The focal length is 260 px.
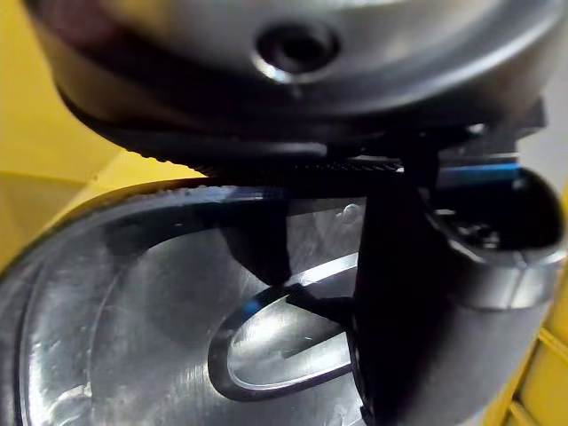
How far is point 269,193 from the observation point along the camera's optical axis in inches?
3.13

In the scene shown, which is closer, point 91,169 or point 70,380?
point 70,380

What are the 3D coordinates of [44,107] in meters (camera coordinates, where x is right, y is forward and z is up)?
(-0.095, 0.098, 0.045)

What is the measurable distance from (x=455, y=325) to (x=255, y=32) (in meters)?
0.06

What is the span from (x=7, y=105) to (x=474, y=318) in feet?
0.49

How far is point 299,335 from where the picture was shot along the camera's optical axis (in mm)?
116

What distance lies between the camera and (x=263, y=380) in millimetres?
121

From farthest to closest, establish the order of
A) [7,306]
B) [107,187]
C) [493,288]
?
1. [107,187]
2. [7,306]
3. [493,288]

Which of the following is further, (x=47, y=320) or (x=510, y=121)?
(x=47, y=320)

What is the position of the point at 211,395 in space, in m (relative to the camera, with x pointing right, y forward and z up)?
(-0.036, 0.113, -0.072)

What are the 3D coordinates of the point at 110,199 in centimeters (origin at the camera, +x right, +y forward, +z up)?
(-5.0, 7.1, 0.8)

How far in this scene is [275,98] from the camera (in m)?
0.04

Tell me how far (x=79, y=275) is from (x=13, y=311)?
1.6cm

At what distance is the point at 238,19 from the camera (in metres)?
0.04

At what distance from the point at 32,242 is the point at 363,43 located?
8.8 cm

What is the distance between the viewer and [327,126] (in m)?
0.05

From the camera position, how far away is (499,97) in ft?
0.14

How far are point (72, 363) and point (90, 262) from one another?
0.04 metres

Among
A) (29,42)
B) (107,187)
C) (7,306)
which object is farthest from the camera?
(107,187)

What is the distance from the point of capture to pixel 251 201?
0.08 meters

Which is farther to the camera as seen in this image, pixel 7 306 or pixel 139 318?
pixel 139 318

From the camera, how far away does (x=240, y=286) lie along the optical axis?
0.342ft

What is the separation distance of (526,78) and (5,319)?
0.400ft
